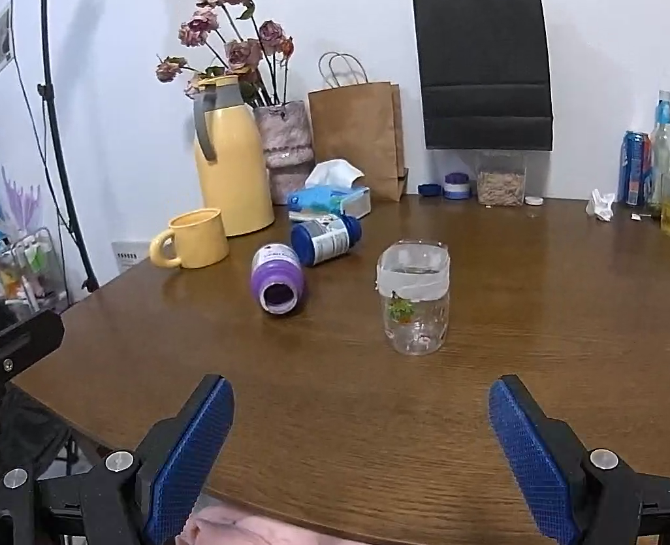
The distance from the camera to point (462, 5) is 23.6 in.
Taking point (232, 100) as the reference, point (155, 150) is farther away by 18.3 in.
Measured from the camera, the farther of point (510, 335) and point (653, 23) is point (653, 23).
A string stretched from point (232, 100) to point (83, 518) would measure 29.6 in.
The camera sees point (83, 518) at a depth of 2.2 in.
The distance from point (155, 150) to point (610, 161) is 50.3 in.
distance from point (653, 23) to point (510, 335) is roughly 30.9 in
